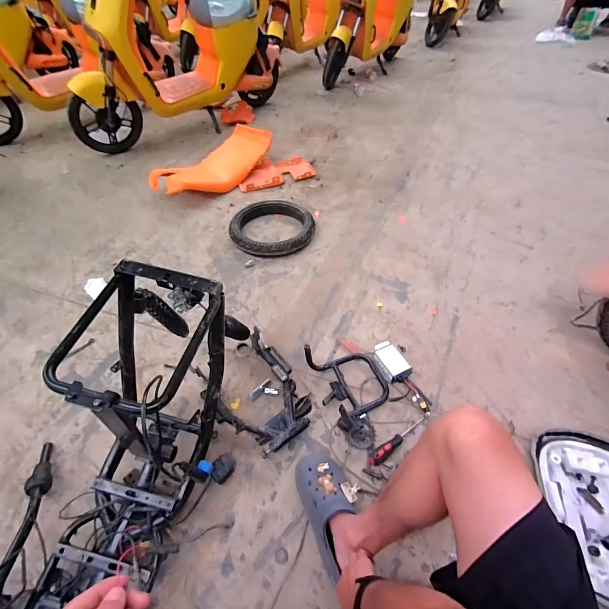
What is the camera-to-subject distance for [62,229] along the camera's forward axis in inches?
58.76

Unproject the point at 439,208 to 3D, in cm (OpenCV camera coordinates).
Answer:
(64.8, -46.0, 158.6)

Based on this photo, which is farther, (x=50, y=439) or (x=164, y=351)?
(x=164, y=351)

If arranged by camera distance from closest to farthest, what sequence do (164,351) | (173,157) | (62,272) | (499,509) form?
(499,509) < (164,351) < (62,272) < (173,157)

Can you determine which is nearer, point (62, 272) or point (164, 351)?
point (164, 351)

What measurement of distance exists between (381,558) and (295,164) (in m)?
1.756

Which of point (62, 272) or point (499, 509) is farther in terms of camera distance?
point (62, 272)

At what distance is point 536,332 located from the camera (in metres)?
1.101

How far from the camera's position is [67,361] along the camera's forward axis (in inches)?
40.41

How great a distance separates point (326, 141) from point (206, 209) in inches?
39.66

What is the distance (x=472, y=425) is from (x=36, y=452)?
1.029 m

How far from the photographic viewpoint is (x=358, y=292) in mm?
1221

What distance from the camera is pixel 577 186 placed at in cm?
162.8

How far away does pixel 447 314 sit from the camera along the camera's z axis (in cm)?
114.6

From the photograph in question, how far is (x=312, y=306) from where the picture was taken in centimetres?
118.5

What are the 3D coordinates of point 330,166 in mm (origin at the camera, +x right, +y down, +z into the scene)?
(146, -784, 1876)

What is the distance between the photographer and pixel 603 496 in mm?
779

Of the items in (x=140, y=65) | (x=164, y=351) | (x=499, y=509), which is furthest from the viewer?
(x=140, y=65)

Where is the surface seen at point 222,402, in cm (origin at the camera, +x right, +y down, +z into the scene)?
(-23.4, 27.8, 94.1)

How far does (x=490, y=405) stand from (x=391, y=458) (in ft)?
1.086

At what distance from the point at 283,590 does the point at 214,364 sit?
0.480m

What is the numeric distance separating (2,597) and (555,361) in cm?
146.1

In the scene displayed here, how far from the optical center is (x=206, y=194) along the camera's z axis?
165.7 centimetres
